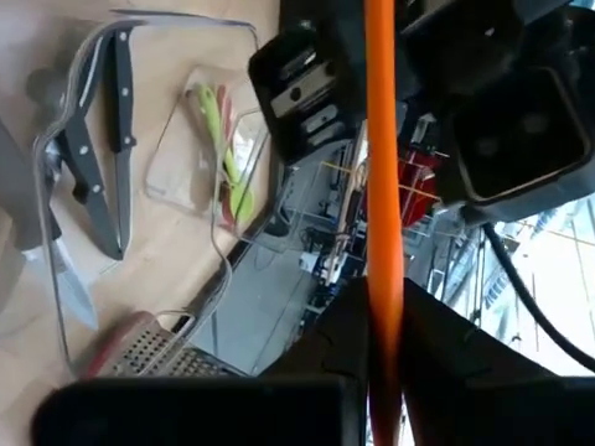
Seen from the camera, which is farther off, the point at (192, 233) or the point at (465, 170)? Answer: point at (192, 233)
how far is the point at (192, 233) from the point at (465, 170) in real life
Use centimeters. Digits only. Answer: 45.0
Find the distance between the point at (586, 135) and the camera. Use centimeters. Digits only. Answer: 13.6
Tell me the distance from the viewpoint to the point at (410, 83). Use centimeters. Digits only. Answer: 15.6
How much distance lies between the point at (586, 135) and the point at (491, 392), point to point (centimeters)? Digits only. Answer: 13.2
